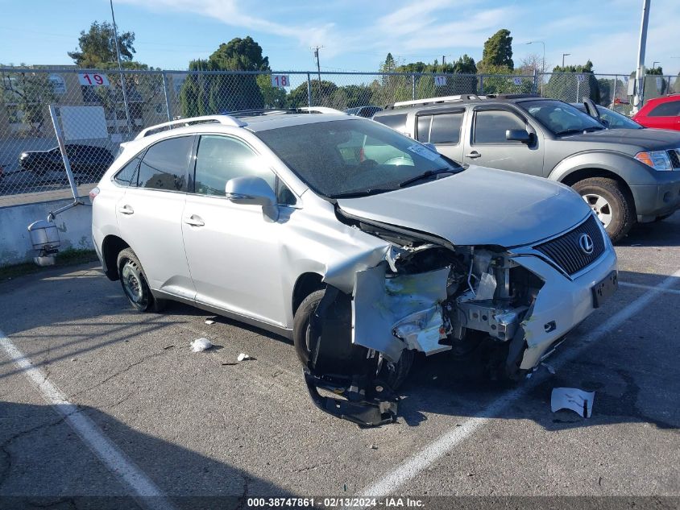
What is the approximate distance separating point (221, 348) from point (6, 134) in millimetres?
7125

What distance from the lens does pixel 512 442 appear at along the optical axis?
3.10 m

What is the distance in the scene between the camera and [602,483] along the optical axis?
271 cm

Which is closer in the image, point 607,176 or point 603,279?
point 603,279

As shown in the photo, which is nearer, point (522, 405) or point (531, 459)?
point (531, 459)

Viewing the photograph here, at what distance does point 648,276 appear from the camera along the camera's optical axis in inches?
224

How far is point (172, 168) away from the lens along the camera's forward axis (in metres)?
4.89

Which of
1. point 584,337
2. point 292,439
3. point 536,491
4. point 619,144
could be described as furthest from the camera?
point 619,144

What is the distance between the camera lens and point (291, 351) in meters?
4.53

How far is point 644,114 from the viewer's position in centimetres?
1328

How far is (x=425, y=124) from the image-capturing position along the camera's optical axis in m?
8.31

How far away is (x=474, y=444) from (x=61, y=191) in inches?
352

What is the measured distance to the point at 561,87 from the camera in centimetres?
1980

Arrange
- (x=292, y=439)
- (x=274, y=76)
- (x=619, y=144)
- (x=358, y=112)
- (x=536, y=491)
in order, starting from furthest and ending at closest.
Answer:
(x=358, y=112), (x=274, y=76), (x=619, y=144), (x=292, y=439), (x=536, y=491)

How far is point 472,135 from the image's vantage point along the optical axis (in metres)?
7.83

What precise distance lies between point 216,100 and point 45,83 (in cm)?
350

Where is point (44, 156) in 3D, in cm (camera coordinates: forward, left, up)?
(1054, 571, 190)

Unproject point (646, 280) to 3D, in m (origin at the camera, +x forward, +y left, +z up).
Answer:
(5.56, -3.13, -0.26)

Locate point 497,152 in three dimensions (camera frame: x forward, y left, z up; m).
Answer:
(7.60, -2.20, 1.43)

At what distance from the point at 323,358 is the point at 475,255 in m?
1.17

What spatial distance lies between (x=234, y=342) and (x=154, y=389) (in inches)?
34.8

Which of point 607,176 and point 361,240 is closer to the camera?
point 361,240

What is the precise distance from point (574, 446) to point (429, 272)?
1243 mm
